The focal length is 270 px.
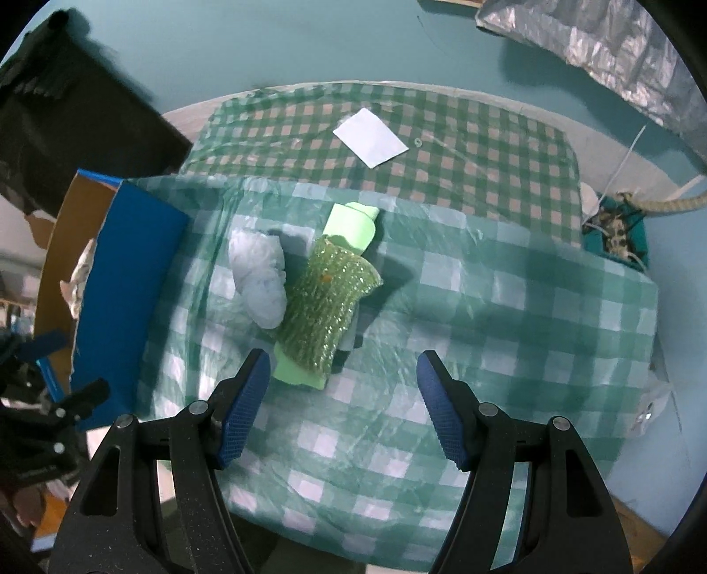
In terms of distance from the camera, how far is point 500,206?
1.783 feet

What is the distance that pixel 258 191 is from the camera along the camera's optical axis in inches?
10.94

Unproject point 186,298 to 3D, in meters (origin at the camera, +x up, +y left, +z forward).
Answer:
(-0.014, 0.178, 0.276)

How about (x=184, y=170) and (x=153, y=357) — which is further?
(x=184, y=170)

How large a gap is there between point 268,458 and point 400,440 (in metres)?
0.133

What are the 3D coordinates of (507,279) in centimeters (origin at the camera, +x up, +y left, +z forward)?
(0.6, -14.9, 21.4)

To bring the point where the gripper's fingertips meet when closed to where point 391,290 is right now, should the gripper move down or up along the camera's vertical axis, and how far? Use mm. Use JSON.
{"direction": "up", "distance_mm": 32}

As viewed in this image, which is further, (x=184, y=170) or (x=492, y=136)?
(x=184, y=170)

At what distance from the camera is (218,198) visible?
289 millimetres

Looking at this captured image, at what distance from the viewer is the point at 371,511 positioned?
20.0 centimetres

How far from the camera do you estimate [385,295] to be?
0.772ft

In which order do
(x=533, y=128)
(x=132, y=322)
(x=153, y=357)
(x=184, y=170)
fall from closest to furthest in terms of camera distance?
(x=132, y=322) < (x=153, y=357) < (x=533, y=128) < (x=184, y=170)

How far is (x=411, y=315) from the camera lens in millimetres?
228

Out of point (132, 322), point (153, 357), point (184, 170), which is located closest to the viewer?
point (132, 322)

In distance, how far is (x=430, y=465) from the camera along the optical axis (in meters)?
0.200

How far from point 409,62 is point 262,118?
1.573ft

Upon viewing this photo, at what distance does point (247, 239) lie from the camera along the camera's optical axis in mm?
220

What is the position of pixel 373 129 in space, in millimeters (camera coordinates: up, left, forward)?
(405, -81, 618)

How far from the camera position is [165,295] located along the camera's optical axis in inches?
11.20

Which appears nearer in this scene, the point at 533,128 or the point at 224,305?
the point at 224,305

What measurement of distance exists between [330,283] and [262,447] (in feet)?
0.594

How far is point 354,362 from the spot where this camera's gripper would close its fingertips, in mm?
107

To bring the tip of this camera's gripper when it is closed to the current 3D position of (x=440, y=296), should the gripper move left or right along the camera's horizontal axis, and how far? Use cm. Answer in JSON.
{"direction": "right", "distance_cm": 8.4}

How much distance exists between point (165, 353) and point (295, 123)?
710 mm

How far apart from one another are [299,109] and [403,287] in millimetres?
726

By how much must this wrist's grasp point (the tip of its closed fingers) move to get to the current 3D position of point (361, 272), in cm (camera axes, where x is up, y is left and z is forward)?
(4.7, -1.3, 6.9)

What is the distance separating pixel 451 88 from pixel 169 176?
708mm
